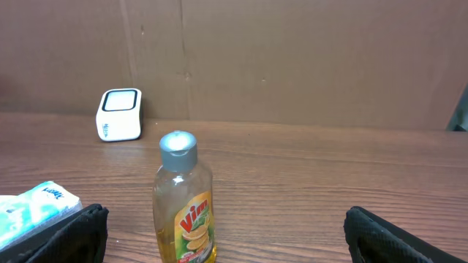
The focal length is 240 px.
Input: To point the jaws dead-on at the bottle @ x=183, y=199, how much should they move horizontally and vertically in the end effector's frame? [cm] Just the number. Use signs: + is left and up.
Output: [4.3, -6.9]
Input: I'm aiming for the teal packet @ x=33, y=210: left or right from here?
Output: left
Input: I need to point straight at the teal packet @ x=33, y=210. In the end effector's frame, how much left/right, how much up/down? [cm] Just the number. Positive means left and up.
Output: [16.4, -7.0]
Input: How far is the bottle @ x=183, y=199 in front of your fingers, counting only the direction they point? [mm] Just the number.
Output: 90
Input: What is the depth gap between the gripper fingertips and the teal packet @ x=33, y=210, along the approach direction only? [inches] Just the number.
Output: 3.0
